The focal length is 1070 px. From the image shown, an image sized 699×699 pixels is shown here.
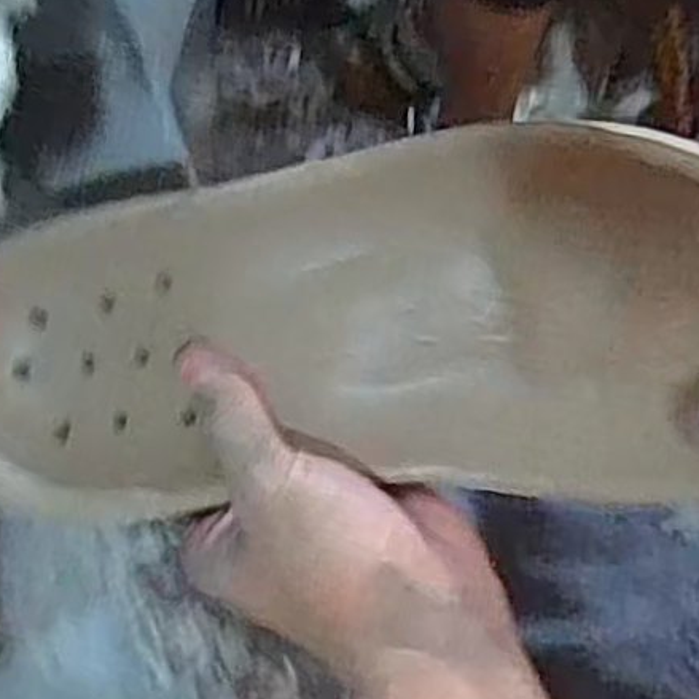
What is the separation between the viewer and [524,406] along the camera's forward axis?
1.161ft

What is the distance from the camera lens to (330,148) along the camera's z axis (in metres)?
1.451

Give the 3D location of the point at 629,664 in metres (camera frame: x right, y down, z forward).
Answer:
(0.113, 0.127, 0.445)

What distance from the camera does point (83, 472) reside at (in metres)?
0.387

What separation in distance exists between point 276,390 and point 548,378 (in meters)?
0.090

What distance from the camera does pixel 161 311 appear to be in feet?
1.218

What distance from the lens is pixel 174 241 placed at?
1.175ft

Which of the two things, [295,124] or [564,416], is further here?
[295,124]

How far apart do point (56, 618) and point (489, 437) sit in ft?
1.251

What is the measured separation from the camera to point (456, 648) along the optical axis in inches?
12.23

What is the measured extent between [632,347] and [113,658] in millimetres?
413

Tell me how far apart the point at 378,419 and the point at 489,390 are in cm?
3.8

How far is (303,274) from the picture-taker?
0.353 meters

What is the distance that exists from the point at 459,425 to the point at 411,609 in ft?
0.231

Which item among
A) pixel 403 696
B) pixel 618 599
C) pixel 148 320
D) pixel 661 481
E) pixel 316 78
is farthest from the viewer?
pixel 316 78

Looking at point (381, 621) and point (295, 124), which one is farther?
point (295, 124)

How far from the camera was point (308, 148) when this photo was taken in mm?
1435

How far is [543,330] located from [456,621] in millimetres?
96

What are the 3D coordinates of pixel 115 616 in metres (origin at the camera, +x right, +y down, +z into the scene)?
(-0.141, 0.160, 0.641)

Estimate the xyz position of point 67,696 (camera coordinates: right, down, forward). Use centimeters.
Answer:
(-16.3, 20.1, 62.0)

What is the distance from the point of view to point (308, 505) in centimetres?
31.7

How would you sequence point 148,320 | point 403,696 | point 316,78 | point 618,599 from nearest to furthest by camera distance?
point 403,696 → point 148,320 → point 618,599 → point 316,78

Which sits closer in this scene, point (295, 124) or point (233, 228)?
point (233, 228)
